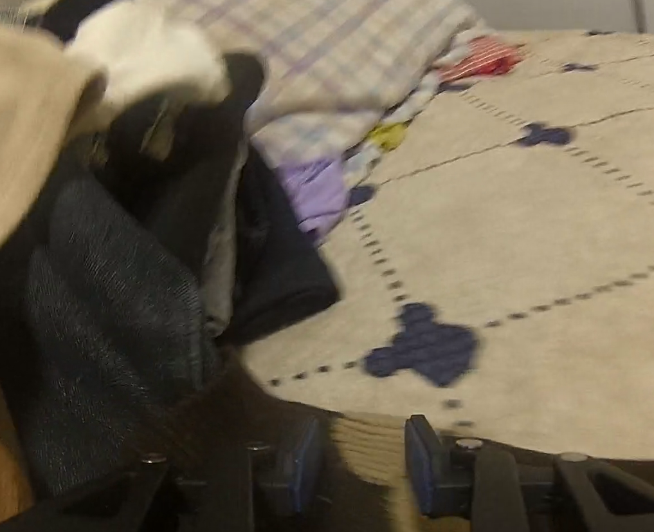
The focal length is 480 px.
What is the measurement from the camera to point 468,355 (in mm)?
233

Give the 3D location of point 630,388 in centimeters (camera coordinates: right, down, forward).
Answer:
(13.7, 5.3, 17.9)

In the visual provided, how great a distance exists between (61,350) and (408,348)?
17.3 centimetres

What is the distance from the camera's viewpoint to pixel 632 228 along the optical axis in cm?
26.9

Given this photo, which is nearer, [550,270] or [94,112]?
[94,112]

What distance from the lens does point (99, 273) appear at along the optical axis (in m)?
0.16

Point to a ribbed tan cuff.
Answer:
(368, 453)

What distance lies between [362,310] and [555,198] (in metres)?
0.17

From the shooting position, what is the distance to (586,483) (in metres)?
0.07

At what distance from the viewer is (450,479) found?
0.279 feet

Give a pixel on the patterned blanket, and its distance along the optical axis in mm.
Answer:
(626, 260), 248 mm

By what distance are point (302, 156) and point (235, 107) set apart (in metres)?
0.16

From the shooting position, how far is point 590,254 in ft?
0.87

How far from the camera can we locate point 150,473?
0.260 feet

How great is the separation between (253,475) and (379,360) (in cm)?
17.6

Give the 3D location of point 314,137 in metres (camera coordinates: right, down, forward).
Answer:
(-0.013, -0.123, 0.448)

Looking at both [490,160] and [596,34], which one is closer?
[490,160]

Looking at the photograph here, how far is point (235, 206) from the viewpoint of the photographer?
31.5 cm

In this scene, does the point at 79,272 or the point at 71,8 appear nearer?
the point at 79,272
